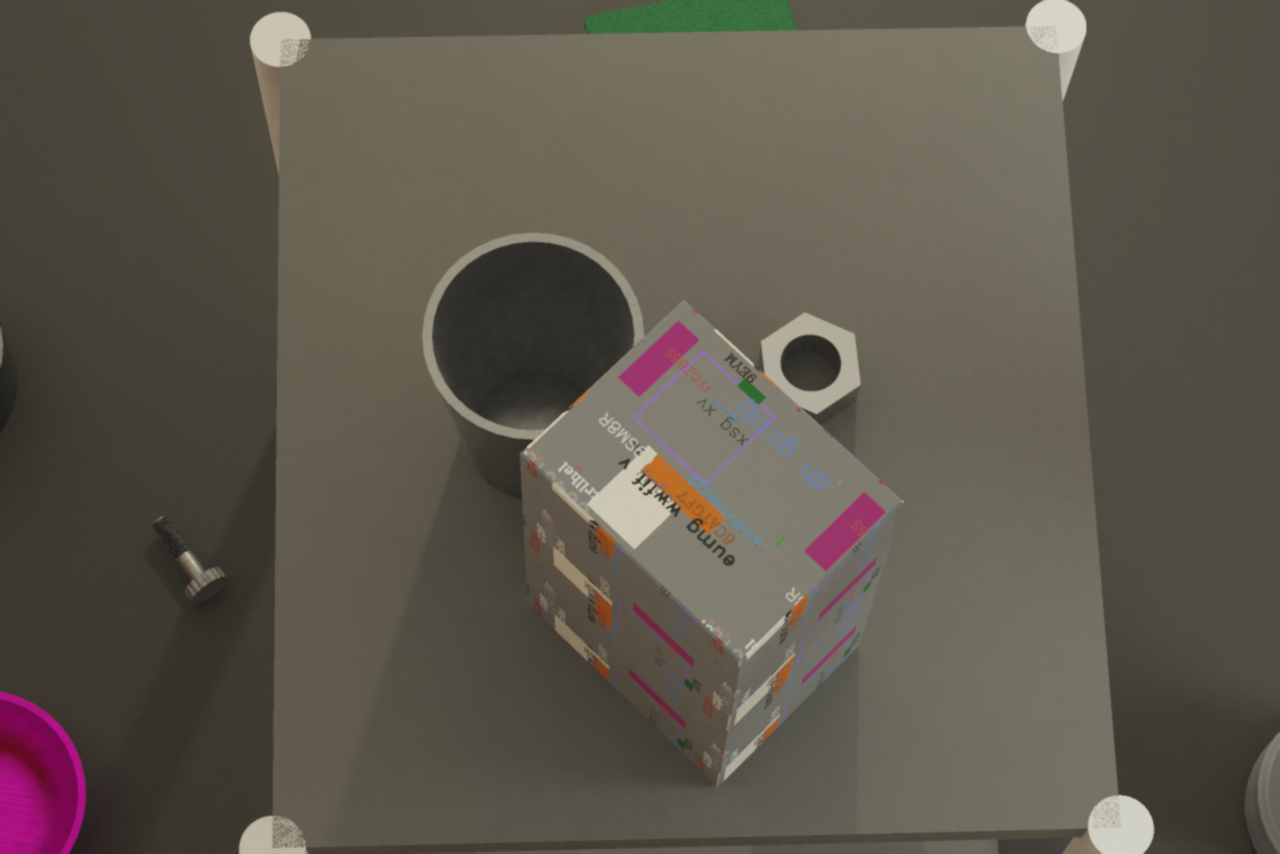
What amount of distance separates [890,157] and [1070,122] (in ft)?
1.198

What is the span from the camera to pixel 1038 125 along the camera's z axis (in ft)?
3.705

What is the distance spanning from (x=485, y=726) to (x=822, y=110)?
254mm

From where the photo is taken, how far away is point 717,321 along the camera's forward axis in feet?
3.615

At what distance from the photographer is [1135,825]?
104.5 centimetres

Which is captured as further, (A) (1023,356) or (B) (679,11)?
(B) (679,11)

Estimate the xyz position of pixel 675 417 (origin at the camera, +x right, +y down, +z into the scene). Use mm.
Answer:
(10, -3, 924)

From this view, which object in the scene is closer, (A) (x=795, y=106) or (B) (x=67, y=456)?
(A) (x=795, y=106)

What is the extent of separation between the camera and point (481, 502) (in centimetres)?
107.8

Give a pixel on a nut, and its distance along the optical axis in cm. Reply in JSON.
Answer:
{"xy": [824, 345], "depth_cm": 108.9}

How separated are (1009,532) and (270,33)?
0.318m

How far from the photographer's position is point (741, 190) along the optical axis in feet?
3.670

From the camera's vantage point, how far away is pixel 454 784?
1046mm

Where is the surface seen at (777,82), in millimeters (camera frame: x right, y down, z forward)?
(49, -123, 1133)

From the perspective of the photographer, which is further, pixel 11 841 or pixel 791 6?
pixel 791 6

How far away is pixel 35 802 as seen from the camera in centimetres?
134.9

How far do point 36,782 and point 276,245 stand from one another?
0.267 meters

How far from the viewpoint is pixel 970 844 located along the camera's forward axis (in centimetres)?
134.1

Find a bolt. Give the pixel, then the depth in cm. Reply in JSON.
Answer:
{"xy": [190, 564], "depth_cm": 137.6}
